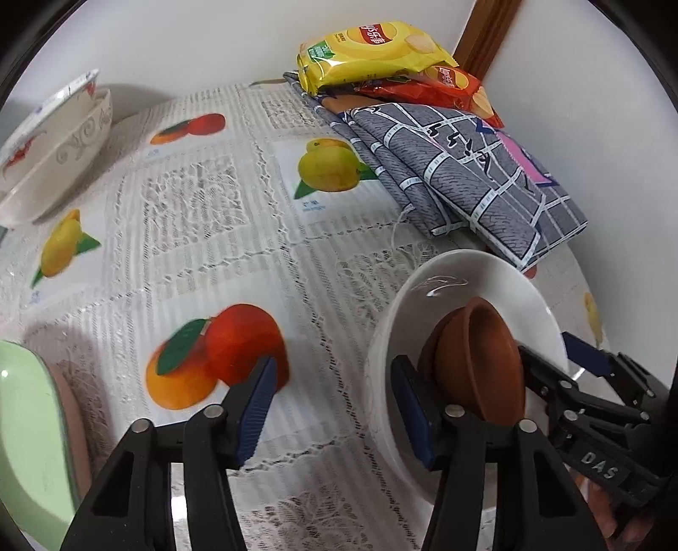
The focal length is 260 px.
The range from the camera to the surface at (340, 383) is 5.3 inches.
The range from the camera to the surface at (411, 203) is 7.2 inches.
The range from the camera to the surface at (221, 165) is 7.1 inches.
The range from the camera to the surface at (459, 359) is 3.5 inches.
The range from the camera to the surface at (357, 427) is 5.0 inches.
